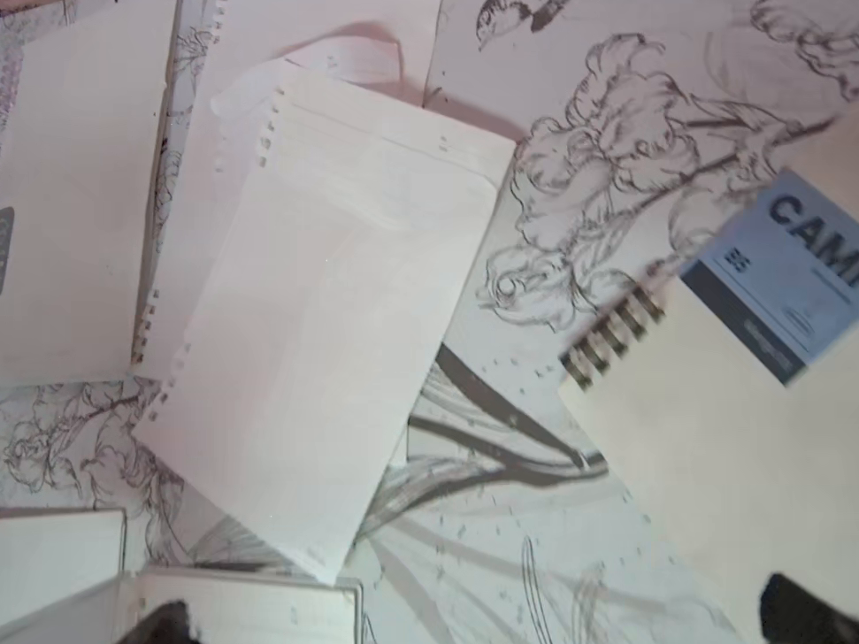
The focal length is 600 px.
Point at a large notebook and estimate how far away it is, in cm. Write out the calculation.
Pixel: (274, 420)
Edges: (232, 515), (407, 104)
Size in the image = √((407 - 232)² + (515 - 104)²) = 447 px
Actual size ≈ 21.8 cm
Distance = focal length × actual size / size in the image = 600 × 21.8 / 447 = 29.3 cm
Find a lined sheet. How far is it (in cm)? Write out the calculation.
Pixel: (56, 332)
Edges: (46, 383), (95, 14)
Size in the image = √((95 - 46)² + (383 - 14)²) = 372 px
Actual size ≈ 26.3 cm
Distance = focal length × actual size / size in the image = 600 × 26.3 / 372 = 42.4 cm
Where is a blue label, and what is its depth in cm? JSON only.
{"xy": [793, 272], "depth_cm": 22.0}
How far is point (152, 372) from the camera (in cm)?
36.1
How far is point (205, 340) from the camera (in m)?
0.346
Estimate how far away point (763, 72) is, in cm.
24.3
